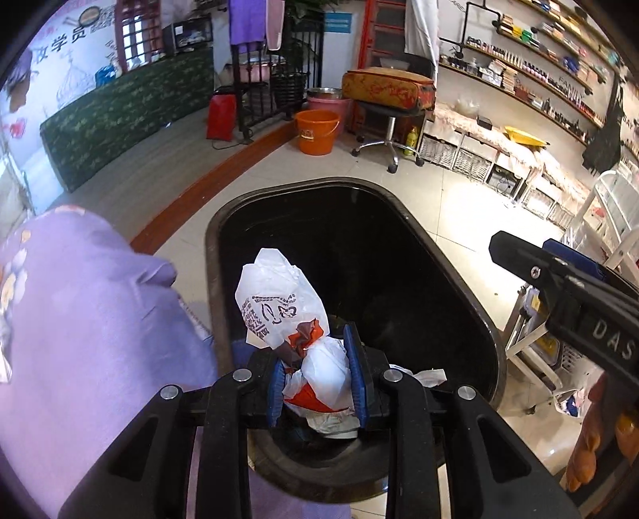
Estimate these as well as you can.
depth diff the spot at pixel (447,139) - the spot at pixel (321,194) (m)	1.07
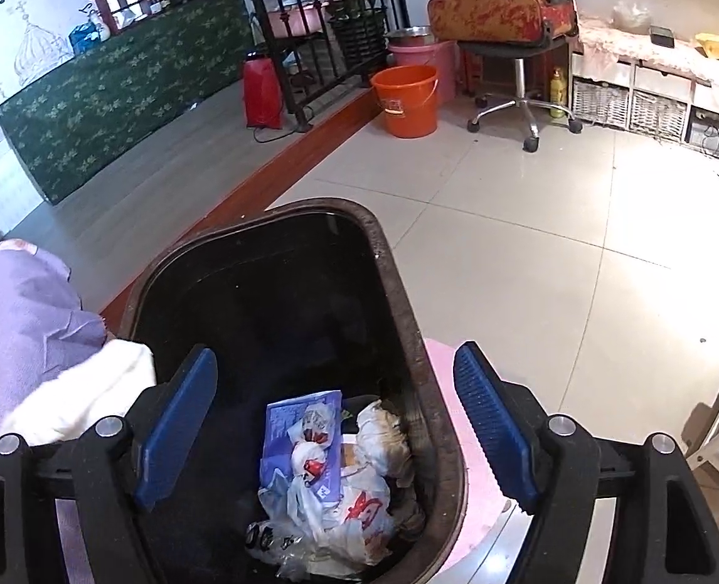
depth diff the spot at pixel (460,273) - the spot at pixel (324,568) (m)	0.71
